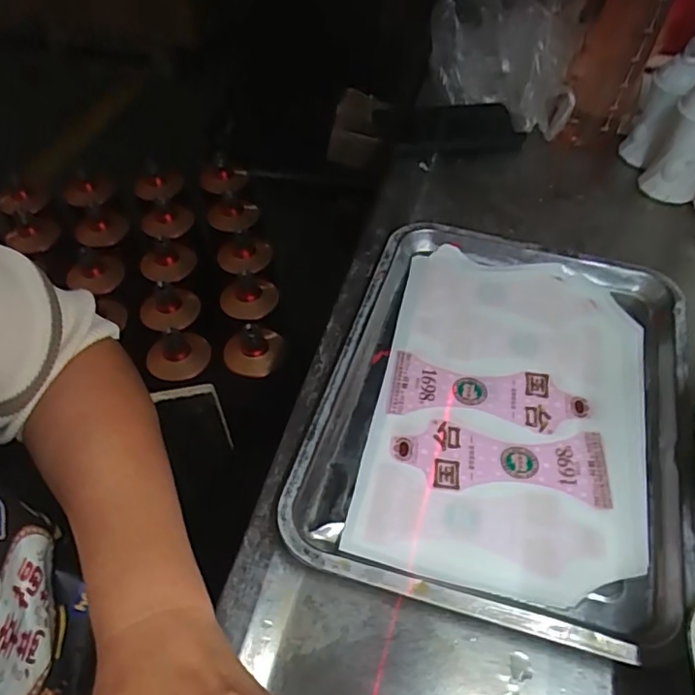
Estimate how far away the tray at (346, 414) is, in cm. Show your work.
Opposite edges: (291, 464), (694, 584)
Actual span ≈ 31.6 cm
Span in pixels = √((694 - 291)² + (584 - 464)²) = 420 px
Focal length ≈ 570 px
Depth = focal length × actual span / span in pixels = 570 × 31.6 / 420 = 42.9 cm
